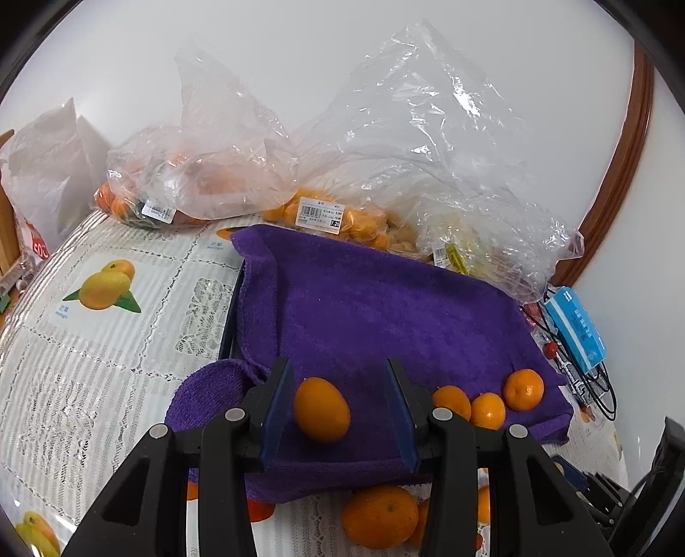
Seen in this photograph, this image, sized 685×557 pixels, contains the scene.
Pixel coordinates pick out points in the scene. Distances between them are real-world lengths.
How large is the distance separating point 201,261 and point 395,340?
19.6 centimetres

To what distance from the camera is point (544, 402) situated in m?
0.21

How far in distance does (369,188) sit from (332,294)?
128mm

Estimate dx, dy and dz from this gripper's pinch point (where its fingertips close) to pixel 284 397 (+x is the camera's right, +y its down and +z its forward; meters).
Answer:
(-0.020, 0.004, -0.036)

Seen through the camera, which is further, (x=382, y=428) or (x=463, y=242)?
(x=463, y=242)

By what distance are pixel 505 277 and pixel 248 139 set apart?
1.125ft

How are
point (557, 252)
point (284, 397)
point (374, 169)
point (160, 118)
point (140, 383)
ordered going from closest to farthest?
point (284, 397) → point (140, 383) → point (557, 252) → point (374, 169) → point (160, 118)

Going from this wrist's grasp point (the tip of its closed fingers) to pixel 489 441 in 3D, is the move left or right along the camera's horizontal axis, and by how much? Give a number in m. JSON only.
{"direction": "right", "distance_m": 0.049}

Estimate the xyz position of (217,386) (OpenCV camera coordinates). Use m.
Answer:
(-0.061, 0.044, 0.117)

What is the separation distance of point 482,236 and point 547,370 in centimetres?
18.1

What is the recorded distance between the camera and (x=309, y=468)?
10.5 centimetres

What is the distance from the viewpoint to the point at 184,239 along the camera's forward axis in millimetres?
238

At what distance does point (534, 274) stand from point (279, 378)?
0.35m

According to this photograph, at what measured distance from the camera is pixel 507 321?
29.7cm

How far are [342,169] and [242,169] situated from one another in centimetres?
10.5

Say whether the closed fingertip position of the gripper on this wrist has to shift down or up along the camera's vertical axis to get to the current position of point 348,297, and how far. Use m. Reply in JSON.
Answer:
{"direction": "up", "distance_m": 0.035}

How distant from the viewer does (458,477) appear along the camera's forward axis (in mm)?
50

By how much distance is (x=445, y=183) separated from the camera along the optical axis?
0.15 metres

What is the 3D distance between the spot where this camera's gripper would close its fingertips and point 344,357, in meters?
0.07

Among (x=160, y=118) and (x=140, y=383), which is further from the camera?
(x=160, y=118)

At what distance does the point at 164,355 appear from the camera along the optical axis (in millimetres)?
152

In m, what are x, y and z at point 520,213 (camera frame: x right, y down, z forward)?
(0.183, -0.085, 0.208)

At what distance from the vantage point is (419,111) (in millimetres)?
141

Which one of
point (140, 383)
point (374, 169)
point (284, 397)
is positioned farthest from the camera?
point (374, 169)

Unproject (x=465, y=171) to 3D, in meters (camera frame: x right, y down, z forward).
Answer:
(0.083, -0.083, 0.143)

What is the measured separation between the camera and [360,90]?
17.3 centimetres

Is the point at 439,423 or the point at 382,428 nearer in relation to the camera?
the point at 439,423
